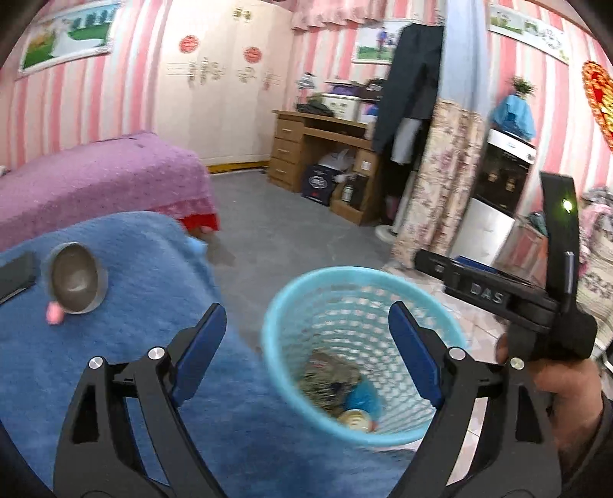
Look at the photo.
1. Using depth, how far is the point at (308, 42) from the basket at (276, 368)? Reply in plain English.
Straight-line distance, the point at (308, 42) to the basket at (276, 368): 3.057 metres.
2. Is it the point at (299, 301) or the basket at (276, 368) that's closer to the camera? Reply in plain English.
The nearer to the camera, of the point at (299, 301) and the basket at (276, 368), is the basket at (276, 368).
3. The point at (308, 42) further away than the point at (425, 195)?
yep
